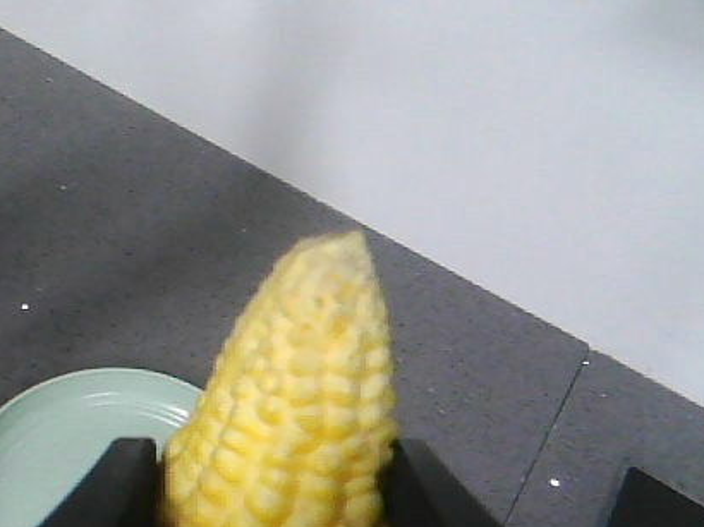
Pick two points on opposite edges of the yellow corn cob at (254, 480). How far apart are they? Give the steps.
Physical span ≈ 2.8 cm
Edges: (165, 477), (376, 485)
Span in pixels = sqrt((376 - 165)^2 + (485 - 477)^2) = 211 px
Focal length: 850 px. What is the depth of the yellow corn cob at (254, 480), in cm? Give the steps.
Distance from the camera = focal length * physical span / span in pixels = 850 * 2.8 / 211 = 11.3 cm
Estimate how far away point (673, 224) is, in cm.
63.8
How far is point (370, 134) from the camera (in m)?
0.74
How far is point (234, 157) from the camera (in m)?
0.83
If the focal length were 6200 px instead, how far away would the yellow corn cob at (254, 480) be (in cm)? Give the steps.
Distance from the camera = focal length * physical span / span in pixels = 6200 * 2.8 / 211 = 82.3 cm
